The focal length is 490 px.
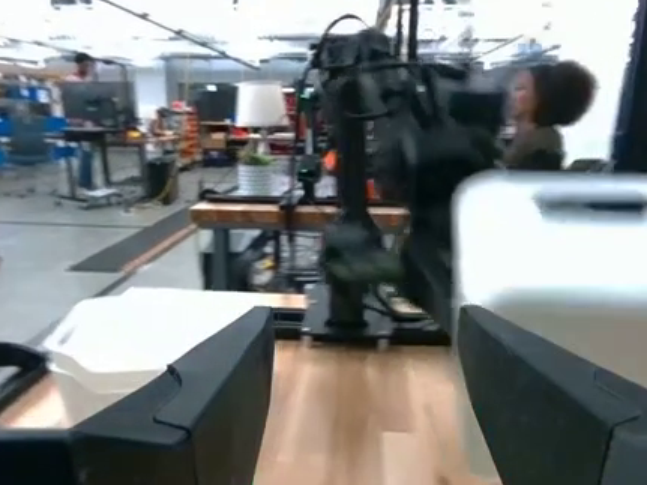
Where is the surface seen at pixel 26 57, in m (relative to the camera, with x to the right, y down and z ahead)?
(-3.002, -1.866, 4.905)

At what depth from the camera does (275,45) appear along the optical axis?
16.403ft

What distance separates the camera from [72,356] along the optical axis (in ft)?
1.473

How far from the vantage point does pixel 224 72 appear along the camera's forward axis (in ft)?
16.685

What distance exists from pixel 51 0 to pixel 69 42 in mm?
407

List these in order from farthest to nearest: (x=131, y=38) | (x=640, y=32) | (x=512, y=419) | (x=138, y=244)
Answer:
1. (x=131, y=38)
2. (x=138, y=244)
3. (x=640, y=32)
4. (x=512, y=419)

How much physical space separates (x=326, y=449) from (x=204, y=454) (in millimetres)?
457

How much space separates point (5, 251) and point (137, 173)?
69.28 inches

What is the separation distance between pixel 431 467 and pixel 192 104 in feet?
17.053

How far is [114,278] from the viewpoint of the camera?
3.273 metres

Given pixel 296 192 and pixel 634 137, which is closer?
pixel 634 137

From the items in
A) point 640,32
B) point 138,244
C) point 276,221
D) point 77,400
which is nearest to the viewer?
point 77,400

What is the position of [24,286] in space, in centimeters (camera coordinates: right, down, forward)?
(-192.2, 28.0, 312.3)

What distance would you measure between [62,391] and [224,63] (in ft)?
16.670

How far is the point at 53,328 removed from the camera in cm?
252.4

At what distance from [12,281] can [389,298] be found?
329.1 cm

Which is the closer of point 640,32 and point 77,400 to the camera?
point 77,400

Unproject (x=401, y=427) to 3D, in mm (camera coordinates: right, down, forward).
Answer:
(83, 197, 516)

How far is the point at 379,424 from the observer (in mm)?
521

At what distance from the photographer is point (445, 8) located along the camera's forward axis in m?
4.506

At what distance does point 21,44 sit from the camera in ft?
15.977

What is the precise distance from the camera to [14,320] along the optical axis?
2607 mm

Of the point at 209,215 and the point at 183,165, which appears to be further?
the point at 183,165
